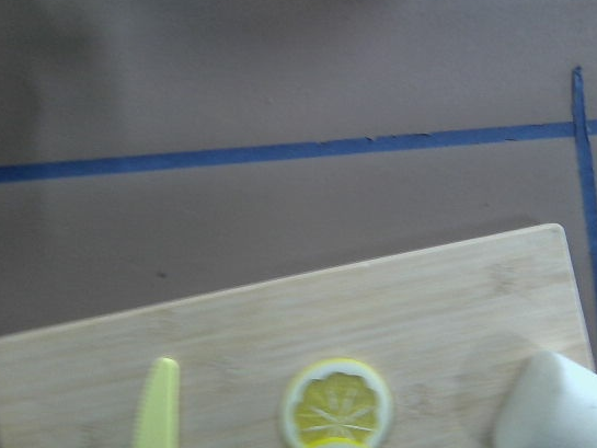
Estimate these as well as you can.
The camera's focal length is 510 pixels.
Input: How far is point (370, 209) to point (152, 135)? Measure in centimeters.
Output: It's about 13.8 cm.
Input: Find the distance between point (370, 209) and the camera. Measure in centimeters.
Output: Looks like 30.8 cm.
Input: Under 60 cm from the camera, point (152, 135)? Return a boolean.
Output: true
